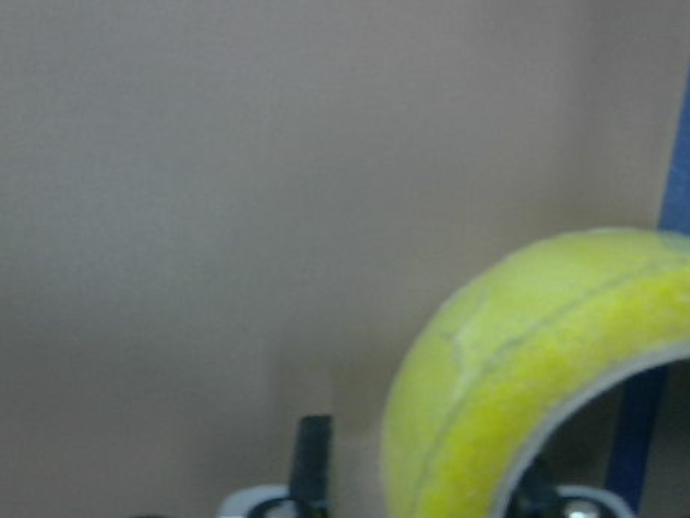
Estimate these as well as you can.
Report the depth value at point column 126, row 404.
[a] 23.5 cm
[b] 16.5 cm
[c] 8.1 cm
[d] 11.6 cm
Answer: [b] 16.5 cm
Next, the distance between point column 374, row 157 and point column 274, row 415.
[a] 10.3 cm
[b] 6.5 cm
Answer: [b] 6.5 cm
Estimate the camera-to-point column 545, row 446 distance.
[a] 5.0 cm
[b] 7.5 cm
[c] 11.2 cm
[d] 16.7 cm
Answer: [d] 16.7 cm
